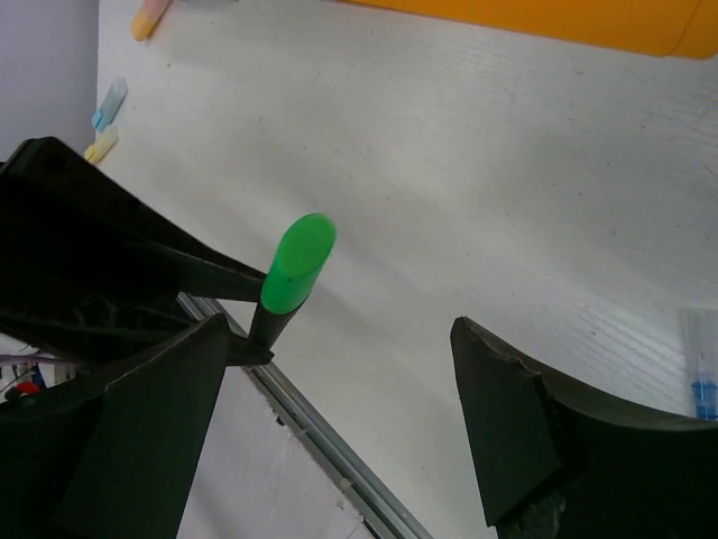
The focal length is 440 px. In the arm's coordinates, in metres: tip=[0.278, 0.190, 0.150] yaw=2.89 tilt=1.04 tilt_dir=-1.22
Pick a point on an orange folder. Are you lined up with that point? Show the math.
Orange folder: pixel (649, 27)
Where the gripper would land if it went straight down: (512, 291)
Offset right in the image: about 0.059 m
Offset up in the image: about 0.119 m
Image right, in the arm's axes = (cos(yaw), sin(yaw)) = (cos(2.89), sin(2.89)) = (-0.969, 0.249)
Image up, in the arm's axes = (-sin(yaw), cos(yaw)) = (-0.249, -0.969)
Move = offset right * image right + offset up * image up = 0.059 * (-0.969, 0.249) + 0.119 * (-0.249, -0.969) = (-0.087, -0.101) m
Target = tip + move = (0.278, 0.190) + (-0.087, -0.101) = (0.191, 0.089) m
Length of the move = sqrt((-0.087)^2 + (-0.101)^2) = 0.133 m
Lined up (within 0.02 m)? 0.133 >= 0.02, so no
